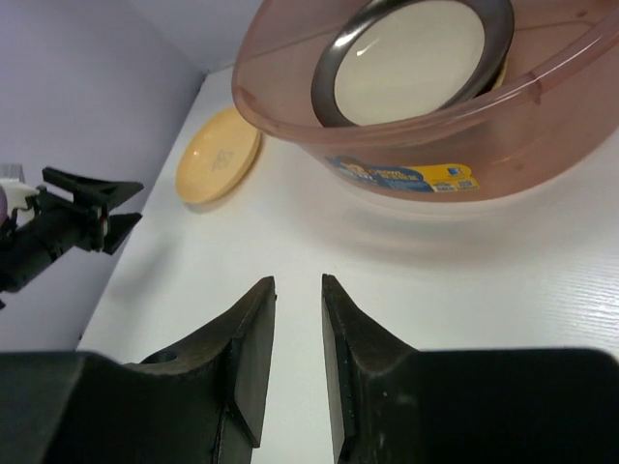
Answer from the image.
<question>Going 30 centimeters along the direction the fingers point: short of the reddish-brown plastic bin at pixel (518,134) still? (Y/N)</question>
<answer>N</answer>
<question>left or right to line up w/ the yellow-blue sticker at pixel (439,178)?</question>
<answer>right</answer>
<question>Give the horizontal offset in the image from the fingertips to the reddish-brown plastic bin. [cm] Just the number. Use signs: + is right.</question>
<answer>+15.0</answer>
